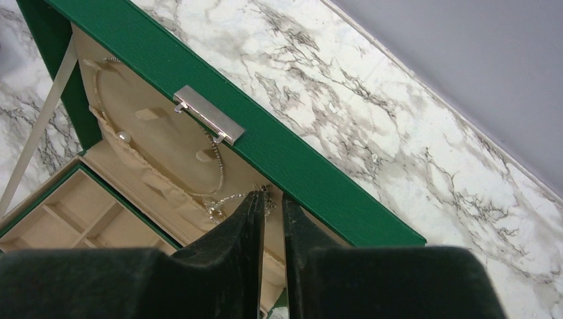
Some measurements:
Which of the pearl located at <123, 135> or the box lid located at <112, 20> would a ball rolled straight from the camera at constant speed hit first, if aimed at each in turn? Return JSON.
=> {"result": "the box lid"}
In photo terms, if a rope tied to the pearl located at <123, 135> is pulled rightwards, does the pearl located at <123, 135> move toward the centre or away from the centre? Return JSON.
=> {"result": "toward the centre"}
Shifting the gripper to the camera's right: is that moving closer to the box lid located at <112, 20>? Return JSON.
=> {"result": "no"}
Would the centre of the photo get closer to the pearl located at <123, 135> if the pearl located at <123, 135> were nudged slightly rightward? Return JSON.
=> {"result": "yes"}
